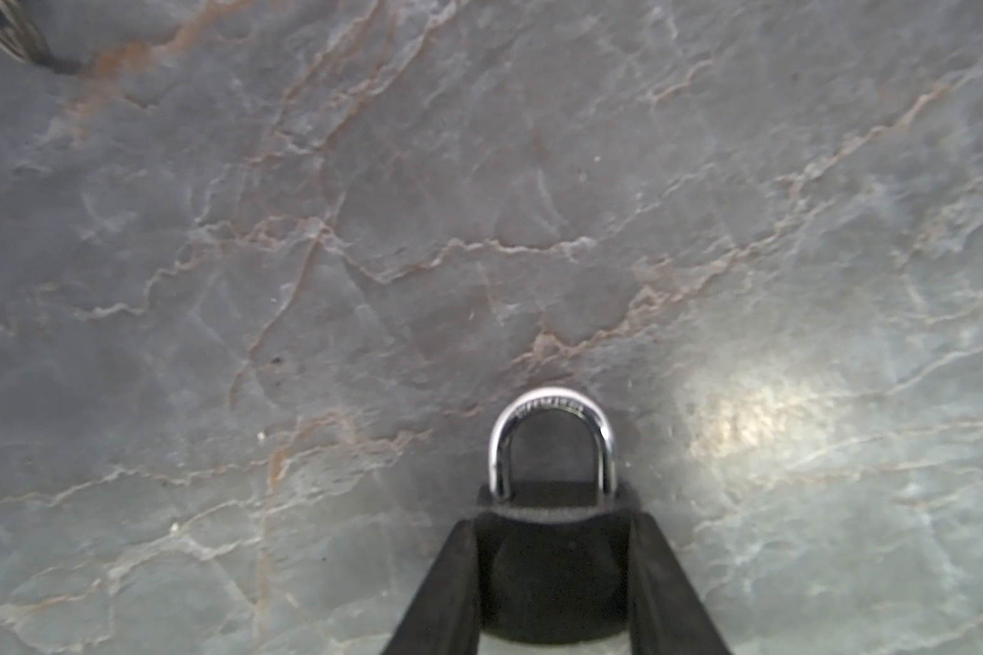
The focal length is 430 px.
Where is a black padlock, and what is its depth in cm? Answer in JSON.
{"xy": [552, 531], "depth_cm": 8.4}
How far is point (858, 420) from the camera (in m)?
0.091
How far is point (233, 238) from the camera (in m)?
0.094
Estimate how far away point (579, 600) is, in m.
0.085
